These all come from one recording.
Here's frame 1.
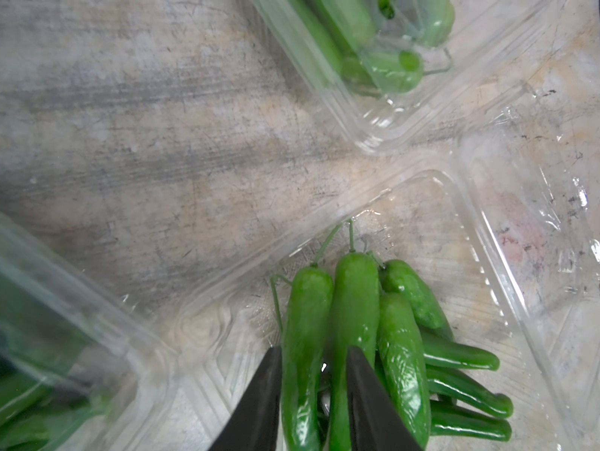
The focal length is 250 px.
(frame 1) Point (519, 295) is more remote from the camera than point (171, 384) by 1.4 in.
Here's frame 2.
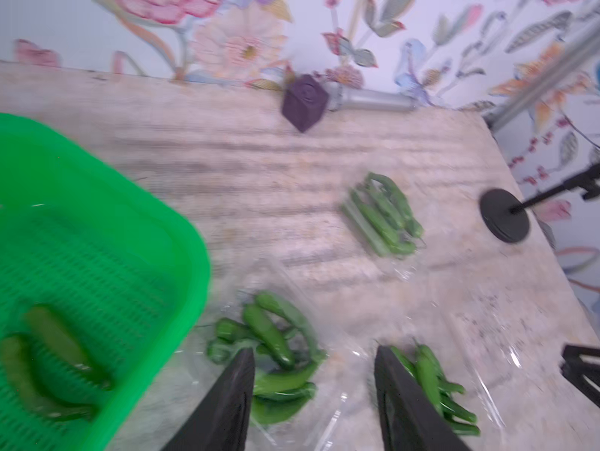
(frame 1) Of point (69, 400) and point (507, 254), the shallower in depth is point (69, 400).
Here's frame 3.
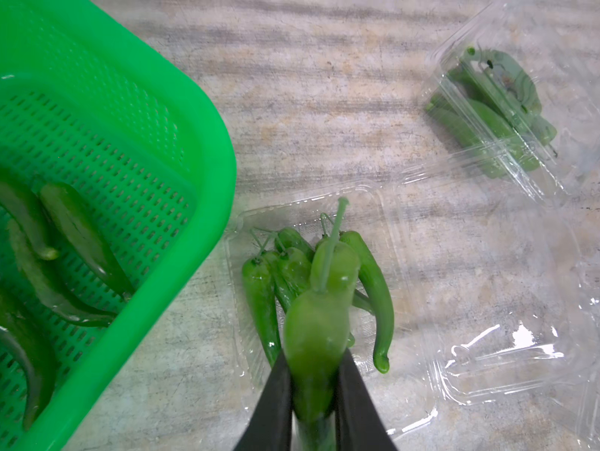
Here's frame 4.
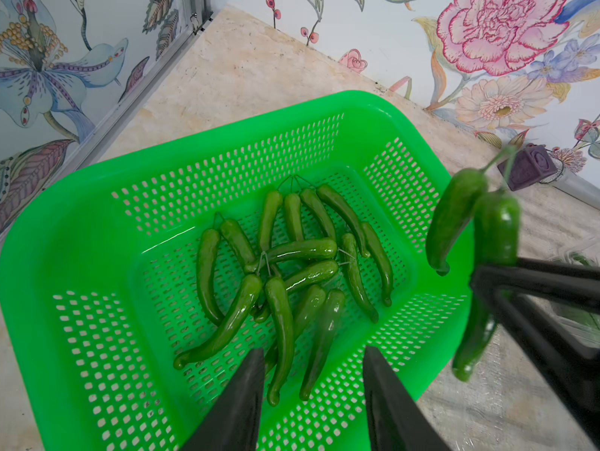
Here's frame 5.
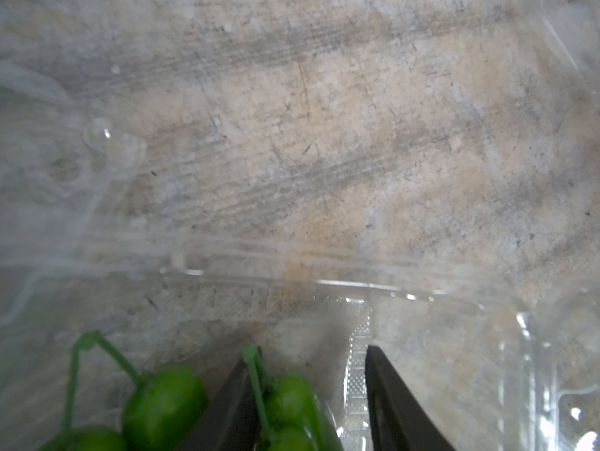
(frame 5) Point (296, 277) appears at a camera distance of 4.1 in.
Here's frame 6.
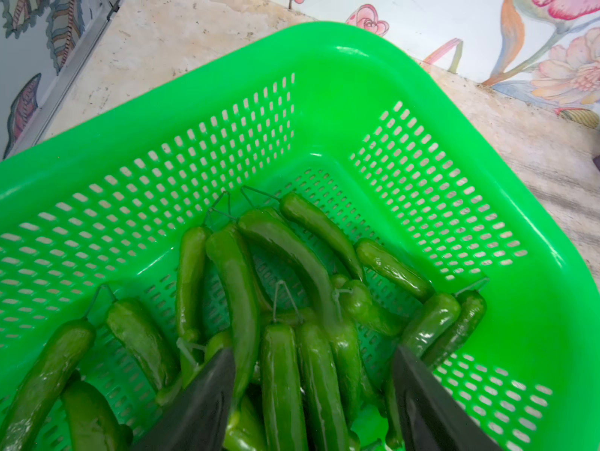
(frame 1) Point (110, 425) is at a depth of 5.3 in.
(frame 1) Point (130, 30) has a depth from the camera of 5.3 in.
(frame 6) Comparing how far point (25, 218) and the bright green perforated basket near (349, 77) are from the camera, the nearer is point (25, 218).
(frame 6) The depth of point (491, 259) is 6.8 in.
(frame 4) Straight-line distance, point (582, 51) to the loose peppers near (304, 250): 18.4 in.
